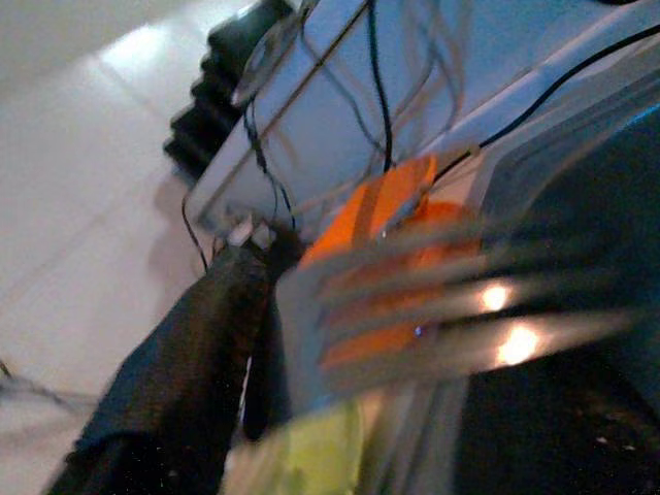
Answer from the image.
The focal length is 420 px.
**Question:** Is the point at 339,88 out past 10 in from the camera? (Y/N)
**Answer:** Y.

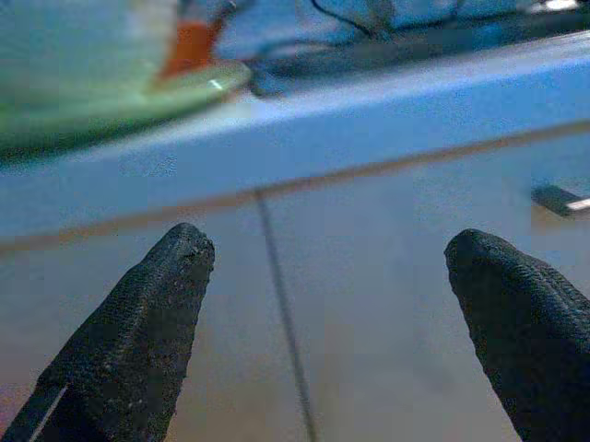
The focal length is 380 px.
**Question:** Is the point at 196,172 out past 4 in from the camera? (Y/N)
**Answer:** Y.

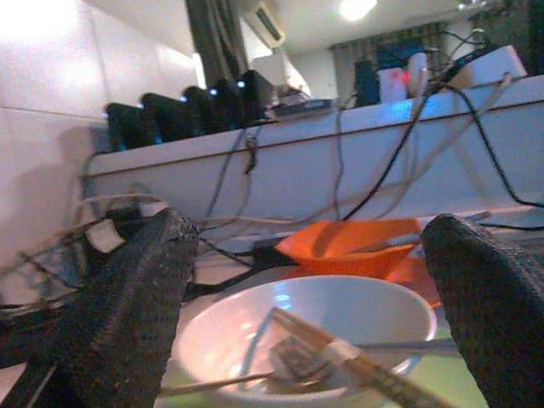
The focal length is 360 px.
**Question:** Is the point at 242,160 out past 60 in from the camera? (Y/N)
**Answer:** N.

